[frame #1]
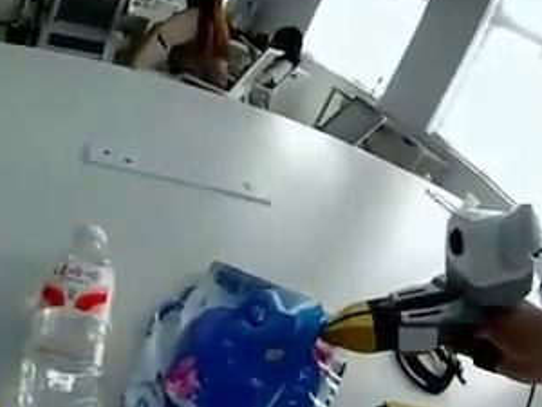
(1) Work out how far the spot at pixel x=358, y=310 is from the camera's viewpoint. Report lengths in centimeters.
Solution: ~30.5cm
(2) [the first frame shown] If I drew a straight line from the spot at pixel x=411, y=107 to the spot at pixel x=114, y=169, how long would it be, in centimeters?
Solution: ~295.6cm
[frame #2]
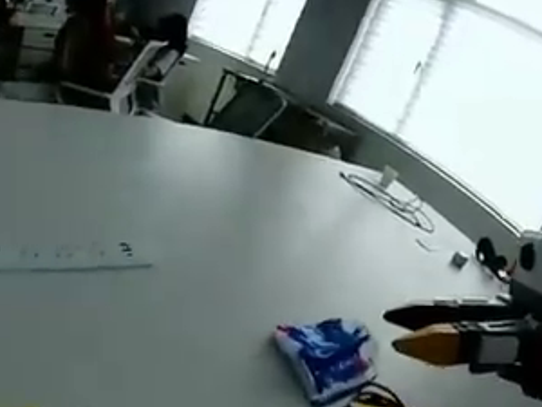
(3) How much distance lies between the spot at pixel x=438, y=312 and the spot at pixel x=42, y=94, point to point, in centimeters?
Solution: ~193.9cm
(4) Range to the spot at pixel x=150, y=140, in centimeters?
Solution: ~84.8cm
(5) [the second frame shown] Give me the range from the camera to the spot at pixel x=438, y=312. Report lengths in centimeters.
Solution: ~28.9cm
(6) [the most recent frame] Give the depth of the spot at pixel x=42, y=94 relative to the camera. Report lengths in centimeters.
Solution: ~161.0cm
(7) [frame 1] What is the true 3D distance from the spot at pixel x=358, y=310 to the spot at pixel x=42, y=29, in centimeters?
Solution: ~254.7cm
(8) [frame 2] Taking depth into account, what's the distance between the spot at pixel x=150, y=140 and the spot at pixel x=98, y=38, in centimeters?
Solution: ~126.6cm
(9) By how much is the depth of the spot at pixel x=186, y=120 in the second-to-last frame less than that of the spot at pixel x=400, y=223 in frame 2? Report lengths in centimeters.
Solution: 42.5cm
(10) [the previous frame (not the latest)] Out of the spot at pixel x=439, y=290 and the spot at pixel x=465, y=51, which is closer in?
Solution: the spot at pixel x=439, y=290
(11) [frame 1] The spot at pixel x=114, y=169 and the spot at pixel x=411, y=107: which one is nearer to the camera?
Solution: the spot at pixel x=114, y=169
